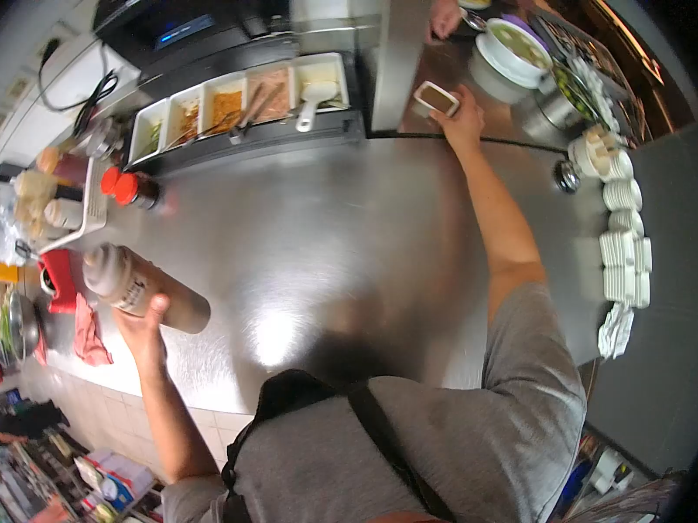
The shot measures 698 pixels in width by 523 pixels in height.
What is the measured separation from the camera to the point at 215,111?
1.398ft

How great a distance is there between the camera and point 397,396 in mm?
263

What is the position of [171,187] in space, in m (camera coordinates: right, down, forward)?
(-0.362, -0.159, 0.452)

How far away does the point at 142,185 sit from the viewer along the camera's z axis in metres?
0.444

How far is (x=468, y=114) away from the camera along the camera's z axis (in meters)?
0.380

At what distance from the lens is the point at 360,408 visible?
0.259 metres

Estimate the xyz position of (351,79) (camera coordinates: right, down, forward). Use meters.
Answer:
(0.012, -0.317, 0.391)

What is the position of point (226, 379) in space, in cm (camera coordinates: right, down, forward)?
(-23.3, 22.8, 44.5)

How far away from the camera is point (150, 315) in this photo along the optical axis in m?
0.235

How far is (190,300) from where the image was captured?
328 millimetres

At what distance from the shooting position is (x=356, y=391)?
296mm

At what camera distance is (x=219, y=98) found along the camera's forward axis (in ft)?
1.384
